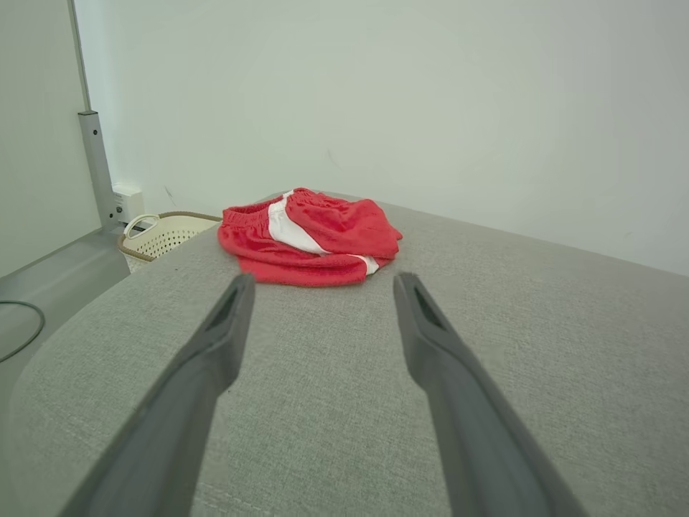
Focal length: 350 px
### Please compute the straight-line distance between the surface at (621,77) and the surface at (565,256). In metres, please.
0.325 m

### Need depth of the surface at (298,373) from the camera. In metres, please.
0.249 m

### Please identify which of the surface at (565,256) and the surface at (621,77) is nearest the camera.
the surface at (565,256)

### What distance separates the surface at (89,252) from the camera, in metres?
0.898 m

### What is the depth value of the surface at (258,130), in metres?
0.730 m

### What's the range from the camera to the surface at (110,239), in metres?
0.947 m

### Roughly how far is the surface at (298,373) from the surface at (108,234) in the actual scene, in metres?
0.953 m

